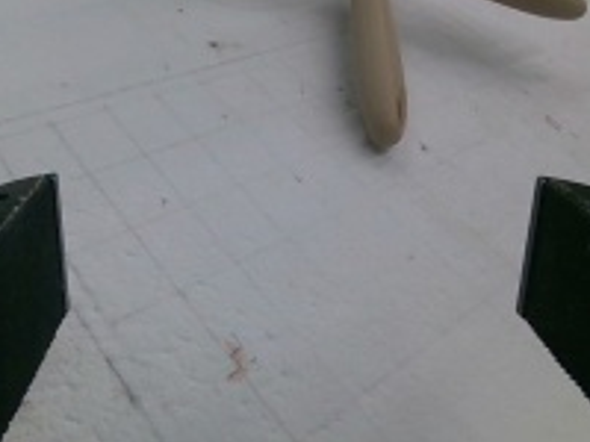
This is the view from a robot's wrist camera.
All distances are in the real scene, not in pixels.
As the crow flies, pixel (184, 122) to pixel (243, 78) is 1.5 inches.
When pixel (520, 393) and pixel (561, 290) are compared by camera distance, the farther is pixel (520, 393).
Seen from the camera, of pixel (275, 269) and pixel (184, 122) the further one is pixel (184, 122).
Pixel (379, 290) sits 7.3 inches from the camera.
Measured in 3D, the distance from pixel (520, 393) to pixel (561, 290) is 3.4 inches.
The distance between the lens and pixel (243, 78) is 9.3 inches.
